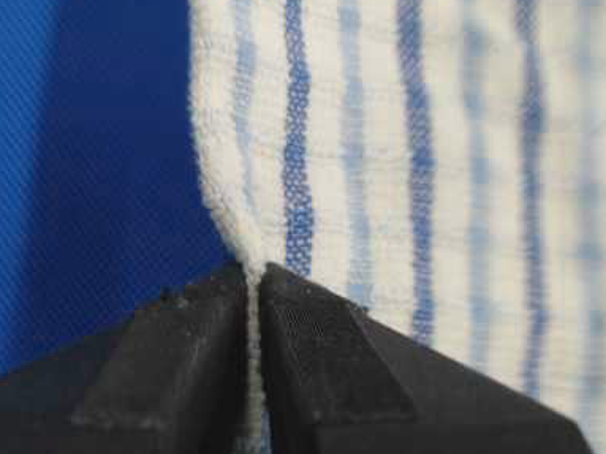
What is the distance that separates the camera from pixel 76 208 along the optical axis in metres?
0.196

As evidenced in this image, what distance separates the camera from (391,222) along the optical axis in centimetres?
19.4

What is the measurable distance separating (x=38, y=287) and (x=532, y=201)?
0.101m

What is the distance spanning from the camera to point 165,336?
11.6cm

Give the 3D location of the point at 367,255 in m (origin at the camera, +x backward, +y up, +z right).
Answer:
(-0.190, -0.005, 0.012)

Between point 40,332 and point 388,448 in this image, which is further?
point 40,332

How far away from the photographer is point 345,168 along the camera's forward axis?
191mm

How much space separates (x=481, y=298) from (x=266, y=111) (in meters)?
0.057

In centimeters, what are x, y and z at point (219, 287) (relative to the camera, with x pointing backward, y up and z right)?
(-13.7, -0.8, -1.1)

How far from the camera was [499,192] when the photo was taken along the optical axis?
0.206 metres

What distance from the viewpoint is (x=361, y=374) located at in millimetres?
104

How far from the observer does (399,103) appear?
0.200 m

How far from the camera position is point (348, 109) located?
194mm

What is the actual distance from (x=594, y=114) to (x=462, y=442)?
0.466ft

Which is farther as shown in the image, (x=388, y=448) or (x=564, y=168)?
(x=564, y=168)

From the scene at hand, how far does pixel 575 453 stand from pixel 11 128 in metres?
0.144

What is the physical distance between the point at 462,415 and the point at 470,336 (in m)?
0.106

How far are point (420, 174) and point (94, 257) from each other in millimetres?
66

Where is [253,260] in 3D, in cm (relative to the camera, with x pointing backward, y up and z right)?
(-14.7, -0.5, -0.7)

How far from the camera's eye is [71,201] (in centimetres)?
19.6

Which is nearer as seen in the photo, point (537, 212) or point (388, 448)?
point (388, 448)
